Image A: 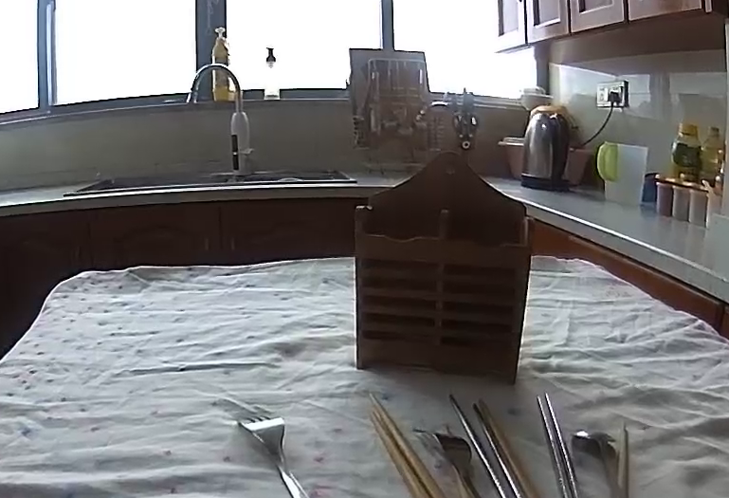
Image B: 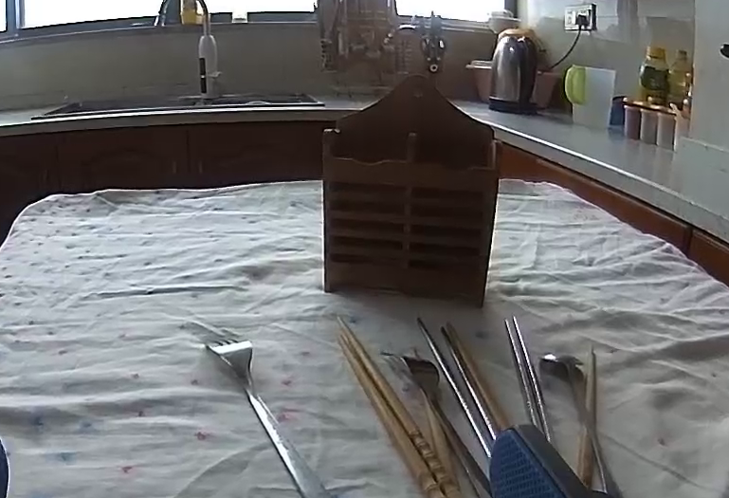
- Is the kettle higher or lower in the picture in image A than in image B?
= lower
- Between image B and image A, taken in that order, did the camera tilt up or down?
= up
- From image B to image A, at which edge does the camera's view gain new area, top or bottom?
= top
